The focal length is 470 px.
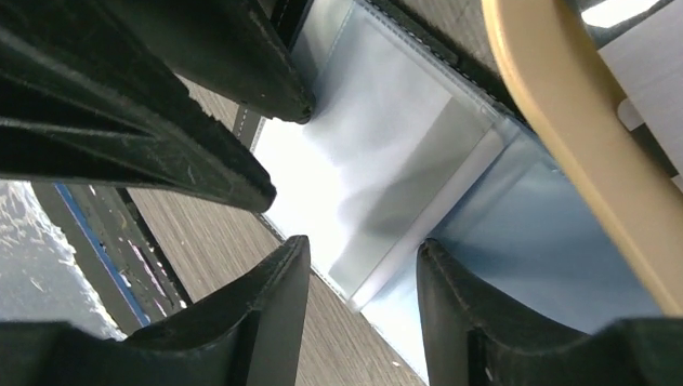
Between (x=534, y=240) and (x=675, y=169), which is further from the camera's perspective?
(x=534, y=240)

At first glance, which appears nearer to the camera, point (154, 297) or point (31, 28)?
point (31, 28)

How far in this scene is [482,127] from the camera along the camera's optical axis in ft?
0.388

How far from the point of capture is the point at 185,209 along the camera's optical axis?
0.233m

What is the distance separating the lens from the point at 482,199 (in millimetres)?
125

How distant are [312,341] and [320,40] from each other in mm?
138

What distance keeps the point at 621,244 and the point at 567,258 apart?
48mm

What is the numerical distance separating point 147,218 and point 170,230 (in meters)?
0.019

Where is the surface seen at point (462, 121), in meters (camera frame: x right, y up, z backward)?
(0.032, 0.019, -0.121)

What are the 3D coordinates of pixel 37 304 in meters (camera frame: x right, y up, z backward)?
(-0.279, -0.103, -0.445)

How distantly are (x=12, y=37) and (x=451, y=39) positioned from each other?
3.65 inches

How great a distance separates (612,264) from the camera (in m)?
0.111

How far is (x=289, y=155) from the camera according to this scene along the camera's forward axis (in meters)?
0.163

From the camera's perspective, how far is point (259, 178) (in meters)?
0.122

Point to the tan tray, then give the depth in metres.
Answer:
(566,142), 0.072 metres

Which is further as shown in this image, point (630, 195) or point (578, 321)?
point (578, 321)

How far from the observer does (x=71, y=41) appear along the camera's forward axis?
3.32 inches

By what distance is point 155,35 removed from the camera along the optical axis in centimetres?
13.5
